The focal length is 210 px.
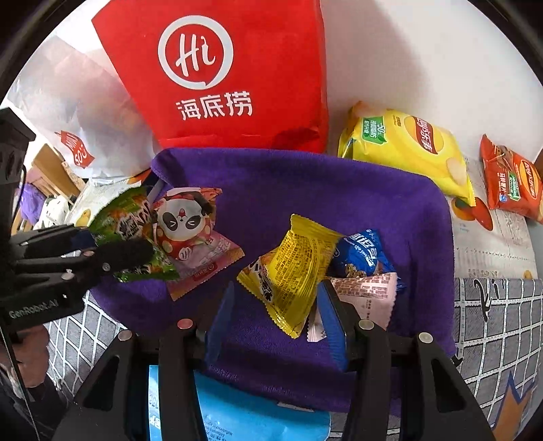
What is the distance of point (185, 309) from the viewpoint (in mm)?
168

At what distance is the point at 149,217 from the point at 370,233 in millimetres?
179

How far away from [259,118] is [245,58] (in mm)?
66

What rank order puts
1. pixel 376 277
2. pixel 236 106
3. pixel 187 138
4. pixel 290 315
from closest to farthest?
pixel 376 277 → pixel 290 315 → pixel 236 106 → pixel 187 138

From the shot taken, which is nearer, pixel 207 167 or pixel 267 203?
pixel 267 203

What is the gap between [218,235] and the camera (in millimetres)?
170

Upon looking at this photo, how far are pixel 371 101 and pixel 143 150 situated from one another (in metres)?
0.345

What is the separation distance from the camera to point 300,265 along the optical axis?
12.6 centimetres

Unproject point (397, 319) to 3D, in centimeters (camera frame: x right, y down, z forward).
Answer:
(9.7, 7.0, 13.5)

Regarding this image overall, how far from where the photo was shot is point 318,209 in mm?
199

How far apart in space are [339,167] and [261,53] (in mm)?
130

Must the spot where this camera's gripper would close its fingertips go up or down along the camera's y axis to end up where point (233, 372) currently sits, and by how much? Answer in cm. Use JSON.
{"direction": "down", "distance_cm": 5.8}

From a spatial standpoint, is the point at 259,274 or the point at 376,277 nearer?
the point at 376,277

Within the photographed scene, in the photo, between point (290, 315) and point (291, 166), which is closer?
point (290, 315)

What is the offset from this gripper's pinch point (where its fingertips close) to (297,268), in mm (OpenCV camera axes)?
(12, -14, -4)

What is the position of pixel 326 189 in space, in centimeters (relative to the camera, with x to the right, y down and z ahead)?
(5.2, -4.3, 20.7)

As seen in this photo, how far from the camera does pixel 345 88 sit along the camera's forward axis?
0.734ft

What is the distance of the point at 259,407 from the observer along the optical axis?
8.8cm

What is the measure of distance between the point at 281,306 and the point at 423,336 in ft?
0.304

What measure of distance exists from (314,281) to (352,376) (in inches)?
3.31

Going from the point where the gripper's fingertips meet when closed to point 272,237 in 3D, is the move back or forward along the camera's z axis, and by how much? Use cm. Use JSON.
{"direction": "forward", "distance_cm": 6.5}

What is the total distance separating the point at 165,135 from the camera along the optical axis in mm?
235

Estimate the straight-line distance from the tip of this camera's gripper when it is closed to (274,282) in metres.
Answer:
0.005

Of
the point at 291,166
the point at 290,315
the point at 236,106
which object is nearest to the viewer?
the point at 290,315

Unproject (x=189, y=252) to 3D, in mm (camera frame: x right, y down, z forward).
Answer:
(-68, 17, 154)

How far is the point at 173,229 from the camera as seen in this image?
0.474ft

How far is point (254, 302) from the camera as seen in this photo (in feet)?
0.546
